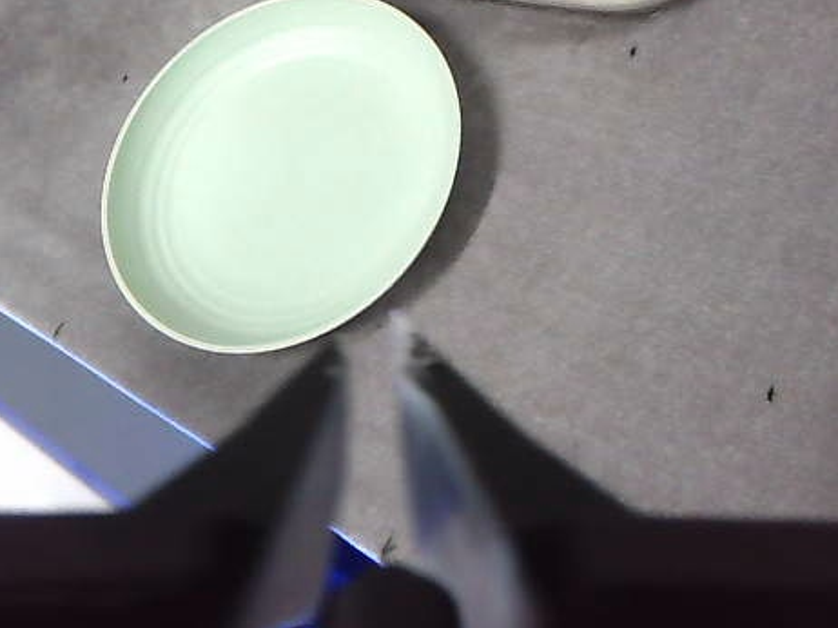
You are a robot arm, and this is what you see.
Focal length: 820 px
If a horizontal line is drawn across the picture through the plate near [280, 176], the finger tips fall below it.
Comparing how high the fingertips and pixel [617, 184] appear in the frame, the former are lower.
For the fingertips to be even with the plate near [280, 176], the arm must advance 28.8 cm.
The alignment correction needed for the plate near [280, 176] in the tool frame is 5.0 cm to the left and 7.3 cm down.
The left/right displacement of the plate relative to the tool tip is 5.0 cm to the left.
